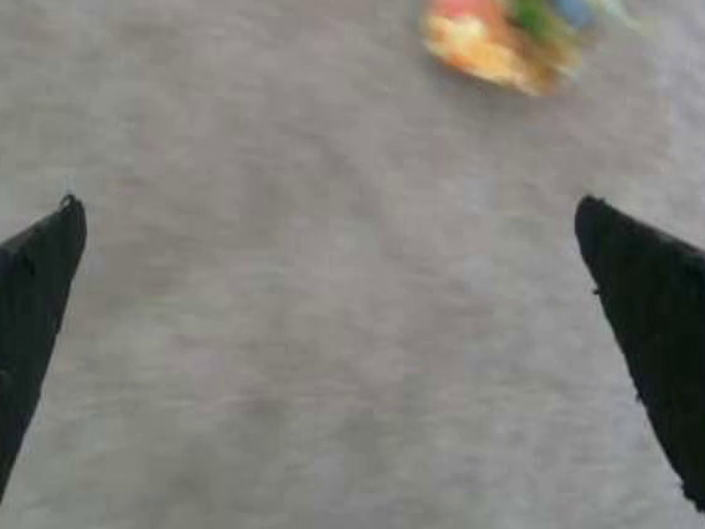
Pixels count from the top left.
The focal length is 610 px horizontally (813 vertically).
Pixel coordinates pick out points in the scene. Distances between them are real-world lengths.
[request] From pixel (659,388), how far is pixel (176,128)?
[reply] Approximately 165 mm
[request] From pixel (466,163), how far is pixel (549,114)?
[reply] Approximately 32 mm
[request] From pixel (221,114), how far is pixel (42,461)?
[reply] Approximately 120 mm
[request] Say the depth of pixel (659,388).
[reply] Approximately 108 mm
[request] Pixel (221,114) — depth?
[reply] Approximately 213 mm
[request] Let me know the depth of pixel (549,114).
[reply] Approximately 219 mm
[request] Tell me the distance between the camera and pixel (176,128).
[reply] Approximately 214 mm
